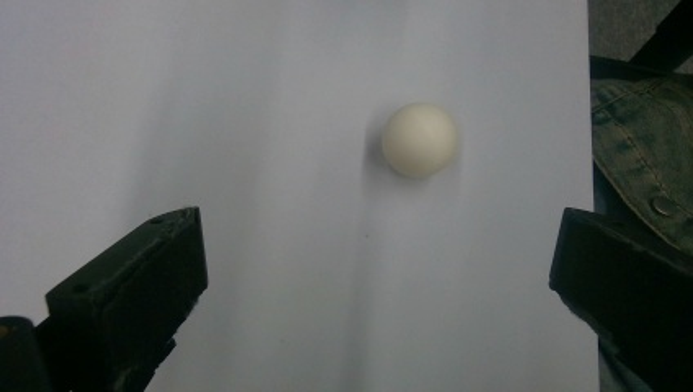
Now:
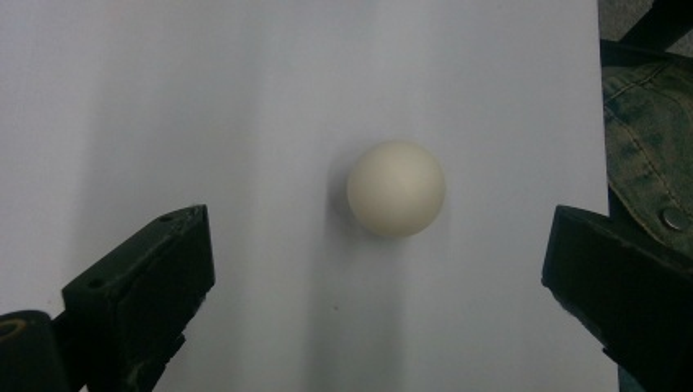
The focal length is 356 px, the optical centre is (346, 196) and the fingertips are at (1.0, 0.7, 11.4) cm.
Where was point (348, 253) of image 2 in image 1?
[379, 192]
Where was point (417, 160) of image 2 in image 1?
[438, 116]
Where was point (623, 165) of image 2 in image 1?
[617, 158]
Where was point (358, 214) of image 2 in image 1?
[388, 156]
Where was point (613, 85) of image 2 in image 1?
[612, 92]
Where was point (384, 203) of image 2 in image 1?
[411, 144]
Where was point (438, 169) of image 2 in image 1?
[455, 126]
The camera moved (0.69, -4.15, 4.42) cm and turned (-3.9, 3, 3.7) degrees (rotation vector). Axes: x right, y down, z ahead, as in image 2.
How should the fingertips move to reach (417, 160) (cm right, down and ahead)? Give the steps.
Match in image 1: (438, 116)
Lens distortion: small
Corrected for the turn = (438, 116) rotated by (3.9, -3, -3.7) degrees = (414, 86)
Parallax in y = 86 − 160 = -74 px
Pixels from centre = 86 − 196 = -110 px
Depth = (focal length × move down − pixels from centre × move ahead) ÷ parallax = (356 × (-4.15) − (-110) × 4.42) ÷ (-74) = (-1477.4 − (-486.2)) ÷ (-74) = -991.2 ÷ (-74) = 13.4 cm
Right of the camera = (x − centre x) × depth ÷ focal length = (417 − 346) × 13.4 ÷ 356 = 2.7 cm
Down from the camera = (y − centre y) × depth ÷ focal length = (160 − 196) × 13.4 ÷ 356 = -1.4 cm
From the fingertips = (right, down, depth) − fingertips = (2.7, -1.4, 13.4) − (1.0, 0.7, 11.4) = (1.7, -2.1, 2.0) cm
Between the fingers? no
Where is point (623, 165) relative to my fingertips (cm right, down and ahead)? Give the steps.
Match in image 1: (617, 158)
Lens distortion: small
Corrected for the turn = (617, 158) rotated by (3.9, -3, -3.7) degrees = (588, 119)
Parallax in y = 119 − 165 = -46 px
Pixels from centre = 119 − 196 = -77 px
Depth = (focal length × move down − pixels from centre × move ahead) ÷ parallax = (356 × (-4.15) − (-77) × 4.42) ÷ (-46) = (-1477.4 − (-340.34)) ÷ (-46) = -1137.06 ÷ (-46) = 24.7 cm
Right of the camera ≈ 19.4 cm
Down from the camera ≈ -2.2 cm
From the fingertips = (right, down, depth) − fingertips = (19.4, -2.2, 24.7) − (1.0, 0.7, 11.4) = (18.4, -2.9, 13.3) cm
Between the fingers? no
